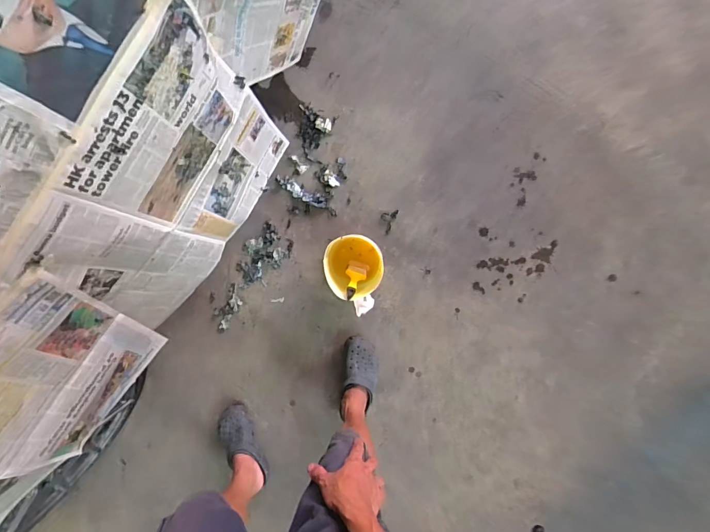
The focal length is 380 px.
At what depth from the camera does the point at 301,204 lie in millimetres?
1129

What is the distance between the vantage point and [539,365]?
116.8 cm

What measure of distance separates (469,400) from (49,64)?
1210 millimetres

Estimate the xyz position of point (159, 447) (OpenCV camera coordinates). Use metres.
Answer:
(-0.638, 0.591, 1.228)

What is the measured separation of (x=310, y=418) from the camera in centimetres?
117.8

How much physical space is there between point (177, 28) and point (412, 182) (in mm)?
725

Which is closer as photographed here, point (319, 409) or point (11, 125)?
point (11, 125)

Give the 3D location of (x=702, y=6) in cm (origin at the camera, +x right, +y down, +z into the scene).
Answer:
(101.8, -75.9, 110.2)

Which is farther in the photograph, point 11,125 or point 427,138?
point 427,138

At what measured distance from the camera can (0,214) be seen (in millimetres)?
439

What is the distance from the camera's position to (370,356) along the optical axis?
3.696 ft

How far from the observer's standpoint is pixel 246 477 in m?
1.061

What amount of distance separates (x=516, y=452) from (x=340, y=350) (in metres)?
0.666

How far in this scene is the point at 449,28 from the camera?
106.8cm

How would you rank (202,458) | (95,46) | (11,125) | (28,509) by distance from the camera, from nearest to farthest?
(11,125)
(95,46)
(28,509)
(202,458)

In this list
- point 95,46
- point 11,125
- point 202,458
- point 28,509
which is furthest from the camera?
point 202,458

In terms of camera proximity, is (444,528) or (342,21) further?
(444,528)

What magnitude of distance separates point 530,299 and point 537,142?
463mm

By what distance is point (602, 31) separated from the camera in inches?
42.26

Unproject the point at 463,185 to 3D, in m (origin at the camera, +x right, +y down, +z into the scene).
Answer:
(0.319, -0.237, 1.111)

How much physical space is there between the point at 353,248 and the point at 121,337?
2.018 ft

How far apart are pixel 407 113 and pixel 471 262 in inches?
18.68

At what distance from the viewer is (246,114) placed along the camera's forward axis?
0.782 meters
